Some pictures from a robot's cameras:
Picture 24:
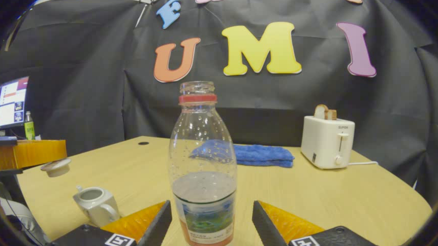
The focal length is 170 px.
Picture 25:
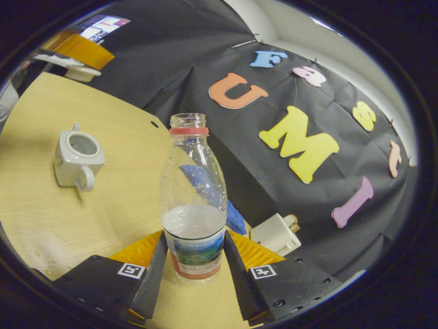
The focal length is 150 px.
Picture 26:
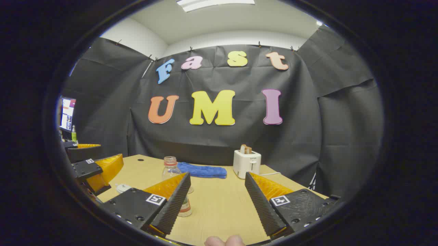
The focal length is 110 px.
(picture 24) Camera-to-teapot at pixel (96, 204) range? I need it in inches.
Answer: approximately 5.7 inches
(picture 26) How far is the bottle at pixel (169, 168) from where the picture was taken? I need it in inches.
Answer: approximately 8.2 inches
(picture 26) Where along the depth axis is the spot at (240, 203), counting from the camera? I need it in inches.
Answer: approximately 12.5 inches
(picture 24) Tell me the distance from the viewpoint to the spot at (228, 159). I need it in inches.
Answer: approximately 5.0 inches
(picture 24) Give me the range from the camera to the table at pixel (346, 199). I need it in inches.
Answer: approximately 9.0 inches
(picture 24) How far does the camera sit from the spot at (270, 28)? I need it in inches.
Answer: approximately 23.9 inches
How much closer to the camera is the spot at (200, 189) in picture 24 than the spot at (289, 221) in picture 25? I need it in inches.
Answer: 13.3 inches
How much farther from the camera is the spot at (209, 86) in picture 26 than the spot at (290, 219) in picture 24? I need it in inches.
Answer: 28.0 inches
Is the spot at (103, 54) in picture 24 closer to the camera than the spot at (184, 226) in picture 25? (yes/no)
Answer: no
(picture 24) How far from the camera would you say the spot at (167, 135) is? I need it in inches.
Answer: approximately 33.5 inches
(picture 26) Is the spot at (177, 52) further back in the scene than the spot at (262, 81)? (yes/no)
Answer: yes
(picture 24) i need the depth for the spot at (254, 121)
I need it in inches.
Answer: approximately 26.6 inches
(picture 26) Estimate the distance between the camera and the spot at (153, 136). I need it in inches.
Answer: approximately 32.0 inches
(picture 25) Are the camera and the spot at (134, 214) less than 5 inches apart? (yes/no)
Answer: no
